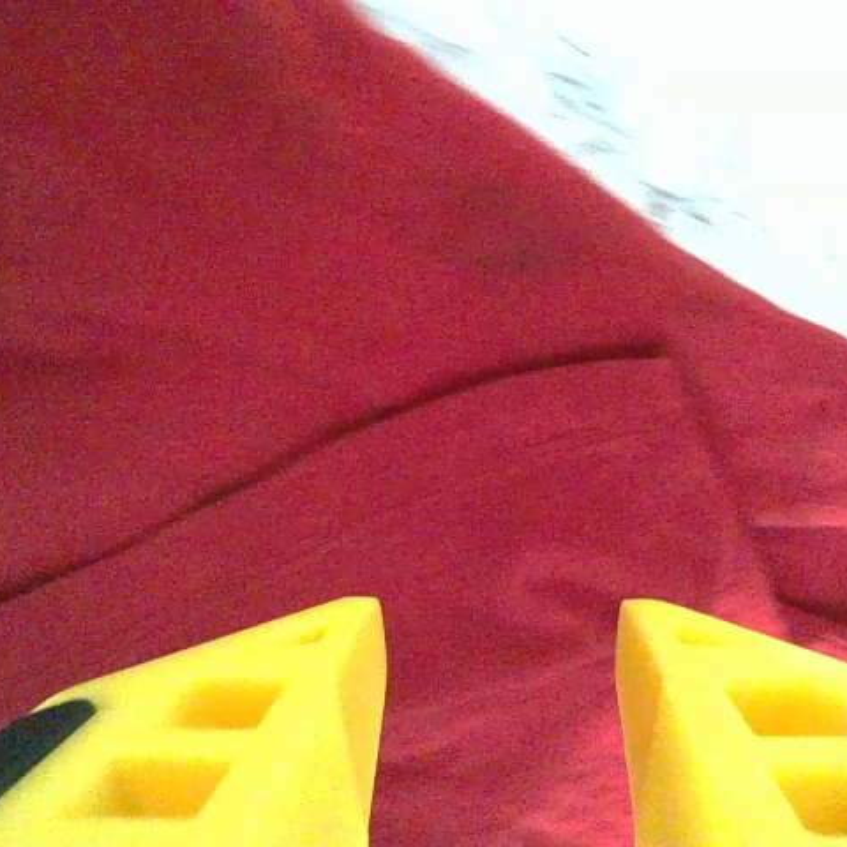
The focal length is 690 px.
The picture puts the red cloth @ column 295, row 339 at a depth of 15 cm.
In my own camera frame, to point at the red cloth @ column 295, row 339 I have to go up.
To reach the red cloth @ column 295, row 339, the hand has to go left.
